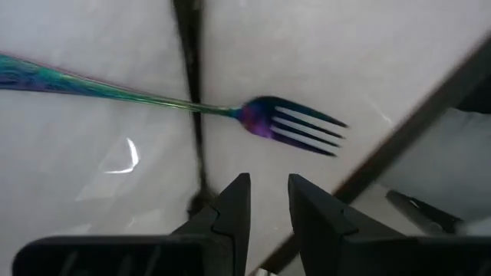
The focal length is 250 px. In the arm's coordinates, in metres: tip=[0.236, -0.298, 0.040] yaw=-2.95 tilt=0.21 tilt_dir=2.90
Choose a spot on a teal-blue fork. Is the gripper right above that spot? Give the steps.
Teal-blue fork: pixel (291, 126)
Where the gripper would land: (251, 143)
Error right in the image ~ 0.023 m
Error up in the image ~ 0.010 m
Image right, in the arm's axes = (cos(yaw), sin(yaw)) = (cos(-2.95), sin(-2.95)) = (-0.982, -0.190)
Image up, in the arm's axes = (-sin(yaw), cos(yaw)) = (0.190, -0.982)
Move = error right * image right + error up * image up = 0.023 * (-0.982, -0.190) + 0.010 * (0.190, -0.982) = (-0.021, -0.014) m
New position = tip + move = (0.236, -0.298) + (-0.021, -0.014) = (0.215, -0.312) m
Length of the move = sqrt((-0.021)**2 + (-0.014)**2) = 0.025 m
Lined up (within 0.02 m)? 0.025 >= 0.02, so no
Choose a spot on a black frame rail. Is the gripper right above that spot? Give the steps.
Black frame rail: pixel (192, 75)
Where the gripper would land: (251, 143)
Error right in the image ~ -0.031 m
Error up in the image ~ 0.041 m
Image right, in the arm's axes = (cos(yaw), sin(yaw)) = (cos(-2.95), sin(-2.95)) = (-0.982, -0.190)
Image up, in the arm's axes = (-sin(yaw), cos(yaw)) = (0.190, -0.982)
Move = error right * image right + error up * image up = -0.031 * (-0.982, -0.190) + 0.041 * (0.190, -0.982) = (0.038, -0.034) m
New position = tip + move = (0.236, -0.298) + (0.038, -0.034) = (0.274, -0.332) m
Length of the move = sqrt(0.038**2 + (-0.034)**2) = 0.051 m
Lined up (within 0.02 m)? 0.051 >= 0.02, so no
